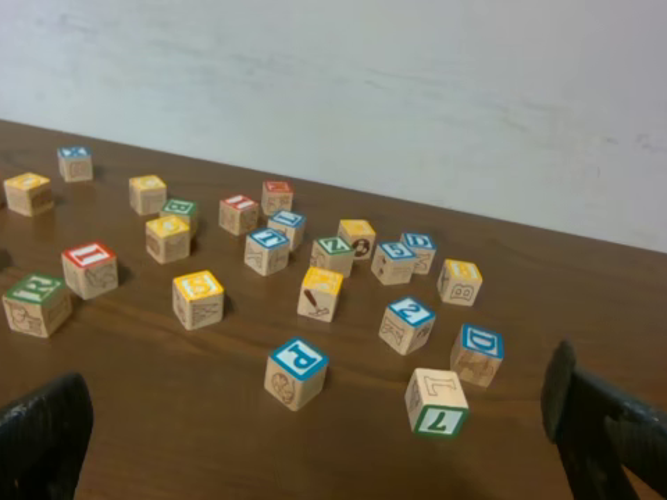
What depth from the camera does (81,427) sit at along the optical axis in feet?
0.282

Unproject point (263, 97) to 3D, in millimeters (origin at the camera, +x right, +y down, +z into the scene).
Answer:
(-91, -197, 578)

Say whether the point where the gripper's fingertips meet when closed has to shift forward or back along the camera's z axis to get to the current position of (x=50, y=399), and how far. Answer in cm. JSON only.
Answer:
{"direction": "back", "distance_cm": 1.8}

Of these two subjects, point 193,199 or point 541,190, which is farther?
point 541,190

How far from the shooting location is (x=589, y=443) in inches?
3.34

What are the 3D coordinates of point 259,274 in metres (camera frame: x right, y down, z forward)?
(-0.070, 0.023, 0.420)

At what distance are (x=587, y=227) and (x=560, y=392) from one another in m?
0.616

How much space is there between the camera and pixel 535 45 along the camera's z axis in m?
0.523

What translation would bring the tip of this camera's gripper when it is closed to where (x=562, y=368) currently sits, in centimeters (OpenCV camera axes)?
(5.2, -1.0, 0.1)

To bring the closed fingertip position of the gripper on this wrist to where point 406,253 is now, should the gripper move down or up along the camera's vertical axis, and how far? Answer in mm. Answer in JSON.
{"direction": "up", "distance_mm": 31}

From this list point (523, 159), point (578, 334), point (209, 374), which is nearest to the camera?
point (209, 374)

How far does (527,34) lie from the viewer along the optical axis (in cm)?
51.8

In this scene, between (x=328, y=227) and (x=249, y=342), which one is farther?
(x=328, y=227)

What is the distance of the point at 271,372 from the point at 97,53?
507mm

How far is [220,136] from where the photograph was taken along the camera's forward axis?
0.610 metres

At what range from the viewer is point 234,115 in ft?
1.948

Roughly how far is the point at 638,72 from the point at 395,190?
30.8 centimetres

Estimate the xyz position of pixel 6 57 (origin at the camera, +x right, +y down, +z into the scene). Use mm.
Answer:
(-441, -259, 581)

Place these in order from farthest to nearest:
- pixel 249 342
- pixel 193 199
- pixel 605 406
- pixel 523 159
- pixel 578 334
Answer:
pixel 523 159
pixel 193 199
pixel 578 334
pixel 249 342
pixel 605 406

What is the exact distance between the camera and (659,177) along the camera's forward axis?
0.586 meters

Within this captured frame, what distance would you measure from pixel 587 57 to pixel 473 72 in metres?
0.126

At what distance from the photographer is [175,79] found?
57.6cm

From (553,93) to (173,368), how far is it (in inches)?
20.44

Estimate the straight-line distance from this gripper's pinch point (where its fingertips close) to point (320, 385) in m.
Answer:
0.219

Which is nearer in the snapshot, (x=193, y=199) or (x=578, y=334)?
(x=578, y=334)

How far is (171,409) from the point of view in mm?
281

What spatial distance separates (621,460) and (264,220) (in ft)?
1.490
